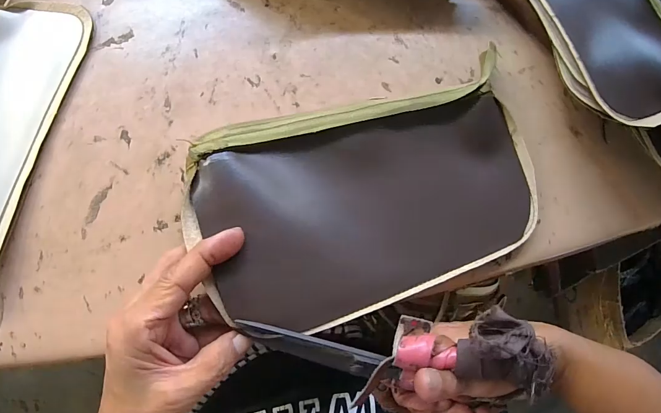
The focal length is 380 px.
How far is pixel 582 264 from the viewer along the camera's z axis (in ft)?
2.850

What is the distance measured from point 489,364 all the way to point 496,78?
0.665ft

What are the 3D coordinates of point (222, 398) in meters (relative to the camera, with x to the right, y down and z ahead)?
(-0.092, 0.170, 0.297)

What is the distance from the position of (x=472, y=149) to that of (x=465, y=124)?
16mm

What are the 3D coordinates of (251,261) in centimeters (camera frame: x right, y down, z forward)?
(-3.9, 2.7, 18.3)

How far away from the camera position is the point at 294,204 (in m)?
0.196

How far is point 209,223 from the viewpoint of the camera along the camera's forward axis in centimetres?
18.3

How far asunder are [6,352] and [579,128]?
1.552 feet

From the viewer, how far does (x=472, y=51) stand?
257 millimetres

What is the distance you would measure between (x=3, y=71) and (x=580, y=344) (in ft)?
1.425

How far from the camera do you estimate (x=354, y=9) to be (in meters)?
0.245

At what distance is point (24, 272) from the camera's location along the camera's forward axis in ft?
0.613

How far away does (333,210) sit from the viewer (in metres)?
0.203

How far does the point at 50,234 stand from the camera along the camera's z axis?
194 mm

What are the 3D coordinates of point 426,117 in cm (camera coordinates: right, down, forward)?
(6.1, -5.6, 22.9)

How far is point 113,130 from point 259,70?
0.101 m

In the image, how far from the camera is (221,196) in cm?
18.5
